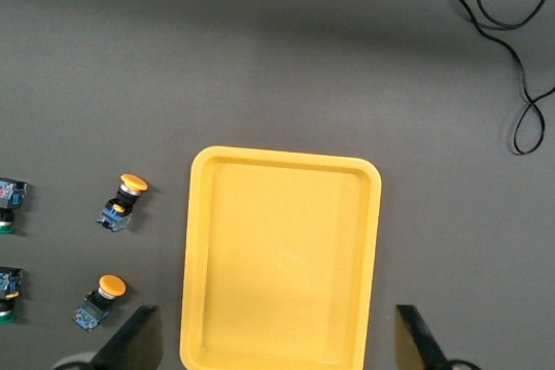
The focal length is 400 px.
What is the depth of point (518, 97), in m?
0.569
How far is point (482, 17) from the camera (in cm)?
56.4
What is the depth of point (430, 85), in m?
0.572
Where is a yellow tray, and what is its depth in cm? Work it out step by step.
Pixel: (283, 224)
Opposite edges: (185, 259), (372, 276)
Size in pixels = √((372 - 185)² + (276 - 259)²) = 188 px
Real size ≈ 26.5 cm
Distance = focal length × real size / size in pixels = 400 × 26.5 / 188 = 56.4 cm
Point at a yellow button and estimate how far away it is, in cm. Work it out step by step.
Pixel: (132, 181)
Opposite edges: (121, 176), (146, 189)
Size in pixels = √((146 - 121)² + (189 - 176)²) = 28 px
Real size ≈ 3.9 cm
Distance = focal length × real size / size in pixels = 400 × 3.9 / 28 = 55.7 cm
